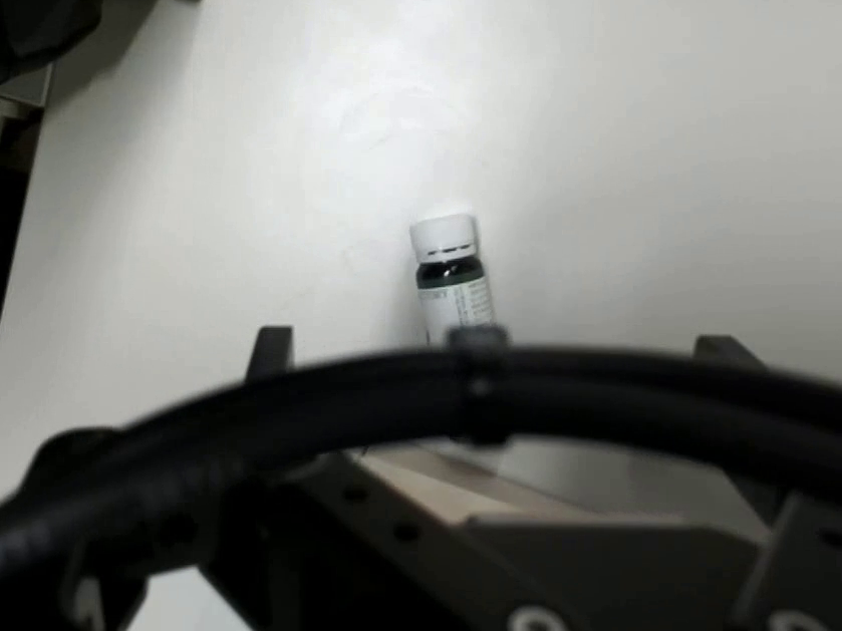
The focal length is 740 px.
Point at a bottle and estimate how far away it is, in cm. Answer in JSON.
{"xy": [449, 276], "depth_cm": 25.9}
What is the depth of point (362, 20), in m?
0.27
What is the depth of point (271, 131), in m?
0.28
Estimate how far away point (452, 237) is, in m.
0.26
